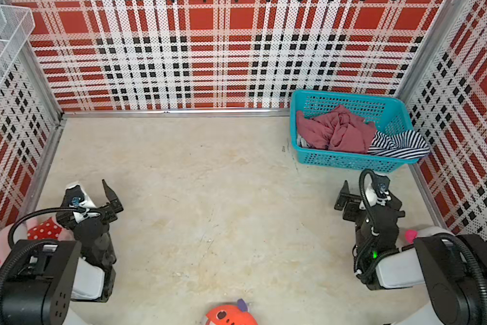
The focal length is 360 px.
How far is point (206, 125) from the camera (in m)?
1.202
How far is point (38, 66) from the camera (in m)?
1.108
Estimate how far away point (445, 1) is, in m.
0.959
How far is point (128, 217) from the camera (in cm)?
98.0
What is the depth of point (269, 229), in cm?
96.2
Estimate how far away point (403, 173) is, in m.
1.072
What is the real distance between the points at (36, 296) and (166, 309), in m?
0.441
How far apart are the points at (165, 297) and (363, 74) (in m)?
0.908
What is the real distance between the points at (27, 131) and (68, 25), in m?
0.350
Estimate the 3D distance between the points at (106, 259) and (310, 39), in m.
0.831
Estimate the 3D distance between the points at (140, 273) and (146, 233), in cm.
11.0
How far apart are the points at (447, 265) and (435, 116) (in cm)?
71.2
